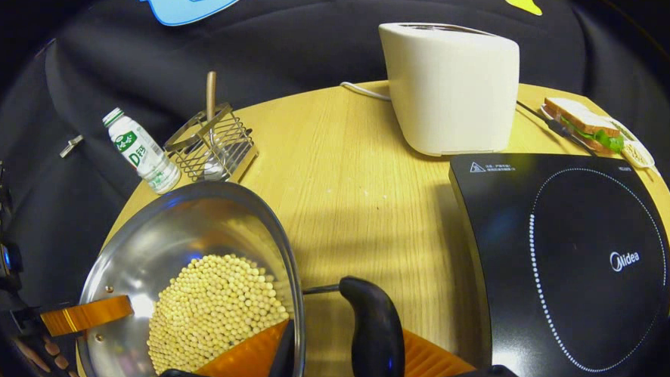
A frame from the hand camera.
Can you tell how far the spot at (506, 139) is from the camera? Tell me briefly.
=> From the viewpoint of this photo, the spot at (506, 139) is 8.9 in away.
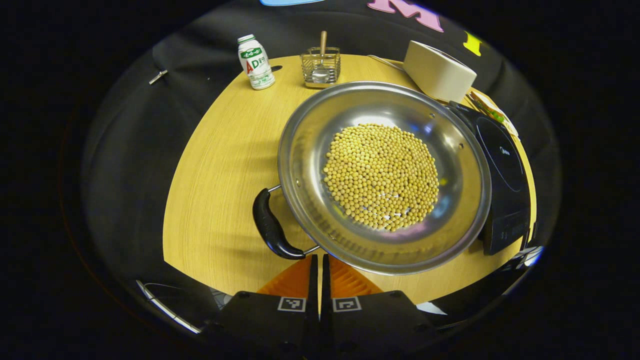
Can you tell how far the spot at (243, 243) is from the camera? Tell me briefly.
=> From the viewpoint of this photo, the spot at (243, 243) is 7.3 in away.
